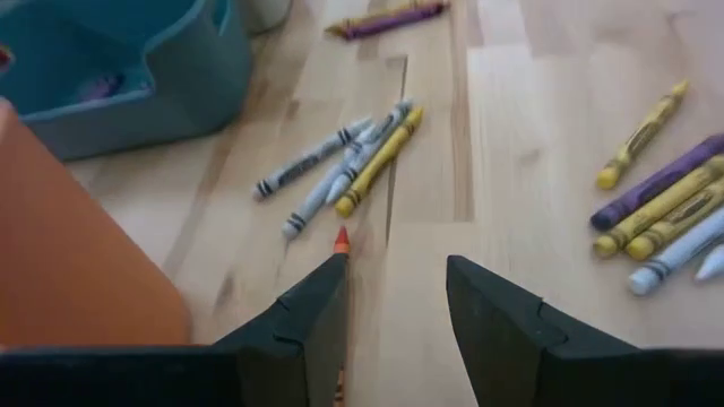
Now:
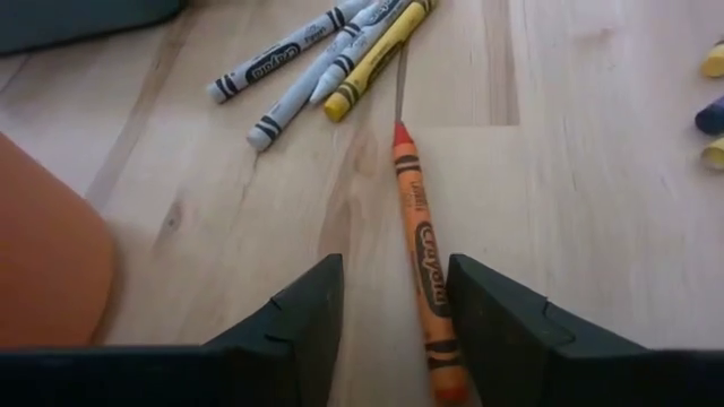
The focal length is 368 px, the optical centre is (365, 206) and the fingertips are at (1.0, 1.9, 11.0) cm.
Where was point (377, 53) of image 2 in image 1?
[374, 166]
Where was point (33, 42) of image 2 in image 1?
[115, 149]
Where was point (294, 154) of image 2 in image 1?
[314, 242]
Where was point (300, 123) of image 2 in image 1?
[318, 219]
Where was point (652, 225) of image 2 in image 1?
[560, 296]
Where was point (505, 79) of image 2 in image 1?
[465, 187]
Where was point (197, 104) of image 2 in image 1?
[242, 201]
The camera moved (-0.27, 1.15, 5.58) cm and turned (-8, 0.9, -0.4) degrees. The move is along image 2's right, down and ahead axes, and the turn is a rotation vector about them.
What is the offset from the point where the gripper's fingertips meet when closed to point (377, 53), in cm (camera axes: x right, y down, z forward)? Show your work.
Same point in image 1: (374, 166)
Lens distortion: small
Corrected for the turn = (374, 166) rotated by (8, -0.9, 0.4) degrees = (369, 113)
Parallax in y = 113 - 53 = 60 px
Pixels from centre = 113 - 206 = -93 px
Depth = (focal length * move down - pixels from centre * move ahead) / parallax = (368 * 1.15 - (-93) * 5.58) / 60 = (423.2 - (-518.94)) / 60 = 942.14 / 60 = 15.7 cm
Right of the camera = (x - centre x) * depth / focal length = (377 - 365) * 15.7 / 368 = 0.5 cm
Down from the camera = (y - centre y) * depth / focal length = (53 - 206) * 15.7 / 368 = -6.5 cm
From the fingertips = (right, down, depth) - fingertips = (0.5, -6.5, 15.7) - (1.0, 1.9, 11.0) = (-0.5, -8.4, 4.7) cm
Would closing now pinch that exact spot? no
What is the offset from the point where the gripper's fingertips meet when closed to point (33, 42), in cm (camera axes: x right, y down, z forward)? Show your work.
Same point in image 1: (115, 149)
Lens distortion: small
Corrected for the turn = (115, 149) rotated by (8, -0.9, 0.4) degrees = (99, 92)
Parallax in x = 99 - 33 = 66 px
Pixels from centre = 99 - 365 = -266 px
Depth = (focal length * move right - pixels from centre * move ahead) / parallax = (368 * (-0.27) - (-266) * 5.58) / 66 = (-99.36 - (-1484.28)) / 66 = 1384.92 / 66 = 21.0 cm
Right of the camera ≈ -19.2 cm
Down from the camera ≈ -9.5 cm
From the fingertips = (right, down, depth) - fingertips = (-19.2, -9.5, 21.0) - (1.0, 1.9, 11.0) = (-20.2, -11.4, 10.0) cm
Would closing now pinch that exact spot? no
